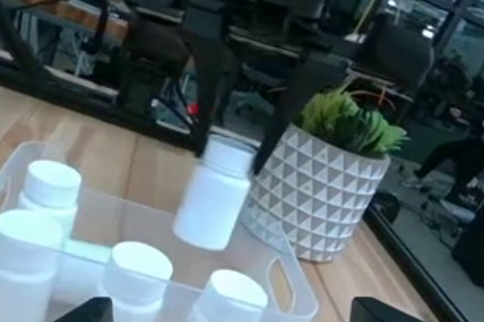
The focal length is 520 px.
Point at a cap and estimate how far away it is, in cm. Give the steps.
Position in the image: (52, 182)
Opposite edges: (25, 179), (79, 189)
Size in the image = √((79 − 25)² + (189 − 179)²) = 55 px
True size ≈ 3.5 cm
Depth = focal length × true size / size in the image = 520 × 3.5 / 55 = 33.1 cm
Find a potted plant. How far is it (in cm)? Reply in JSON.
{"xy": [322, 174], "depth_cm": 50.7}
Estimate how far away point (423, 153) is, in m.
4.03
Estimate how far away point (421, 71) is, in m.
0.29
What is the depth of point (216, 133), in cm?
32.9
